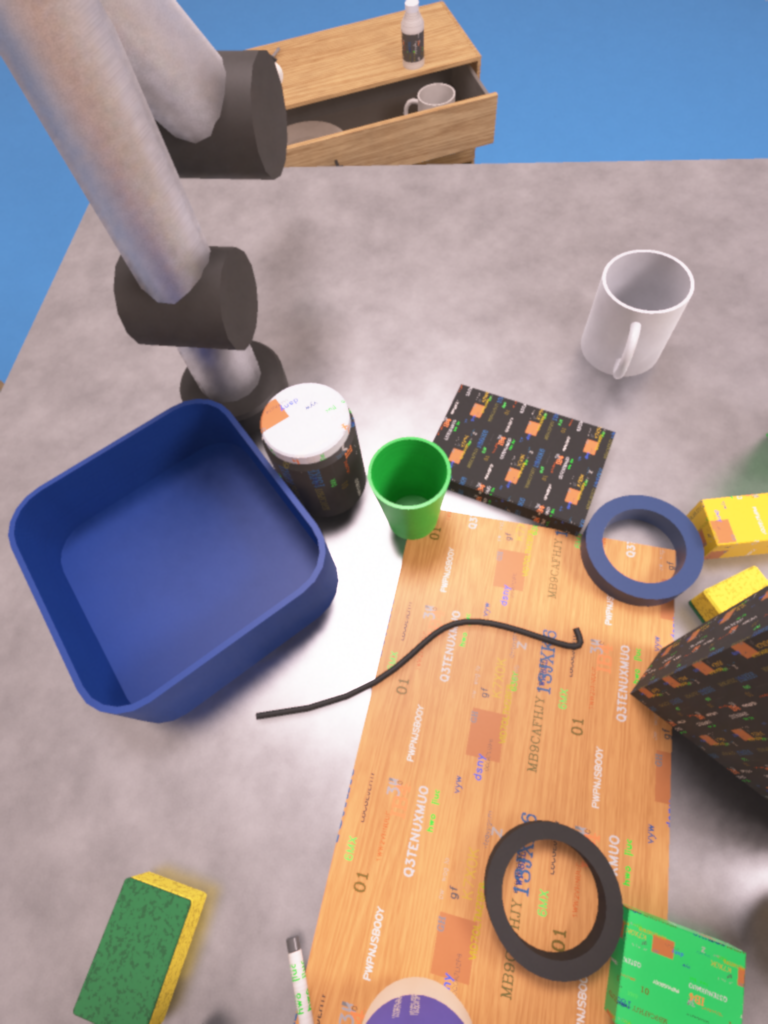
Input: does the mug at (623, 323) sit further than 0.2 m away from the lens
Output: Yes
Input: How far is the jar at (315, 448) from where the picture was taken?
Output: Around 0.50 m
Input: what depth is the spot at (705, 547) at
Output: Around 0.54 m
